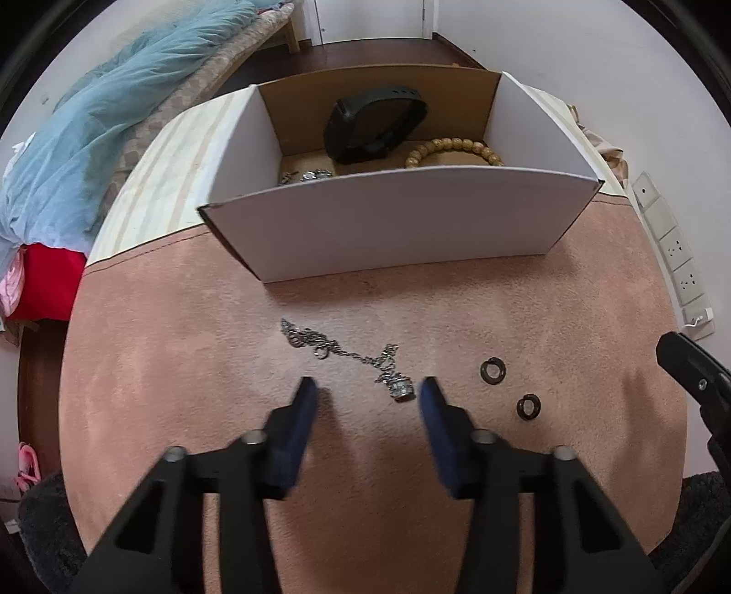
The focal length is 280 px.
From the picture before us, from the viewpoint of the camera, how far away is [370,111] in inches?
5.73

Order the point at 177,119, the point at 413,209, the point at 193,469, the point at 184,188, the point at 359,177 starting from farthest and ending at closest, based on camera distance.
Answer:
the point at 177,119
the point at 184,188
the point at 413,209
the point at 359,177
the point at 193,469

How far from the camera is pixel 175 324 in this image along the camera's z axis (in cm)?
14.9

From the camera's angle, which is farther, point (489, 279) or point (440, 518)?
point (489, 279)

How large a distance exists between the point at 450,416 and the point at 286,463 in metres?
0.06

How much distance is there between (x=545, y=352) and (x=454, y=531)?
106 mm

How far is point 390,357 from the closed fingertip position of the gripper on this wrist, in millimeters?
17

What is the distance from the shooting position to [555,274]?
0.483ft

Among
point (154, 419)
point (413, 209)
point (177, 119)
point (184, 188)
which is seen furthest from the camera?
point (177, 119)

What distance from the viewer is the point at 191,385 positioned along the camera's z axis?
0.443 ft

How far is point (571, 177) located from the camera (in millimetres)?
87

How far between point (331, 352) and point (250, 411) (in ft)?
0.17

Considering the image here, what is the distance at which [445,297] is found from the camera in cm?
14.6

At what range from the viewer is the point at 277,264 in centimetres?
13.5

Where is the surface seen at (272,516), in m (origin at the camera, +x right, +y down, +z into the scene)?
(-0.048, 0.105, 0.109)

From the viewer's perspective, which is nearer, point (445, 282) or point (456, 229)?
point (456, 229)

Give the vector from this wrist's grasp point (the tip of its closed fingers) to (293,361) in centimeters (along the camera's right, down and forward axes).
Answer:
(-3.8, -0.9, 0.8)

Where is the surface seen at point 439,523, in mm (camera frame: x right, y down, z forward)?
(35, 104, 104)

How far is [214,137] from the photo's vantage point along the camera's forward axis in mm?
223

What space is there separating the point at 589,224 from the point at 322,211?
0.20m

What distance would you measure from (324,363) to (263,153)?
0.437ft

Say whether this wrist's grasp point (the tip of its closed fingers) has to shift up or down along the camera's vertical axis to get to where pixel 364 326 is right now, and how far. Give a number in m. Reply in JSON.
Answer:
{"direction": "up", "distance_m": 0.026}

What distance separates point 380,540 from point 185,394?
133 mm

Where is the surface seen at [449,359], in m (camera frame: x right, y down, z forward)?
(0.041, 0.024, 0.134)

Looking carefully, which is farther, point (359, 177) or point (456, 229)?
point (456, 229)

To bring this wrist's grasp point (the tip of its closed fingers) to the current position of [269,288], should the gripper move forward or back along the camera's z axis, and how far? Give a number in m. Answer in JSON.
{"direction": "forward", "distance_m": 0.023}

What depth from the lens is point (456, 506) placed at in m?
0.11
